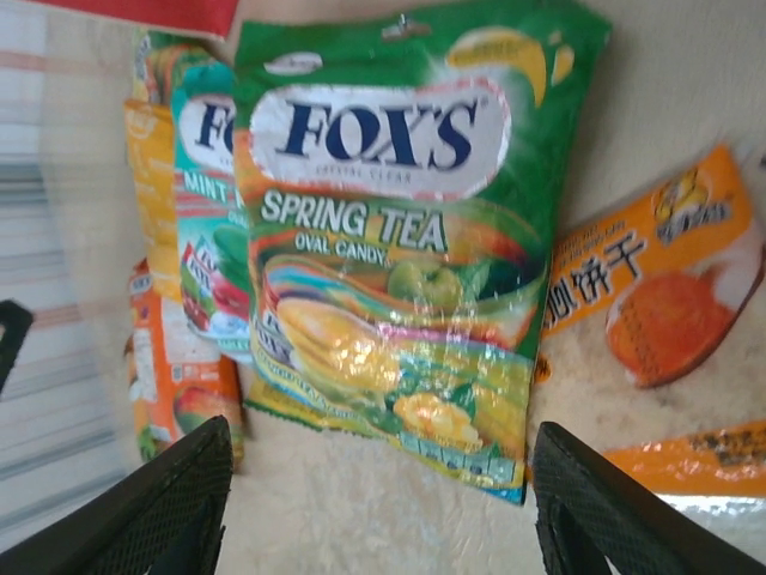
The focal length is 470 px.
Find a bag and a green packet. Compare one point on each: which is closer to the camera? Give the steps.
Bag: pixel (217, 290), depth ≈ 24.2 cm
Green packet: pixel (402, 143), depth ≈ 14.6 cm
Comparison: 14.6 < 24.2
Answer: green packet
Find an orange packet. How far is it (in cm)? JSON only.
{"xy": [184, 383], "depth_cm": 34.8}
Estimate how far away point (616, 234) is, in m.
0.125
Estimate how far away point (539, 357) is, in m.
0.145
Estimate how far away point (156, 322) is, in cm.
36.5
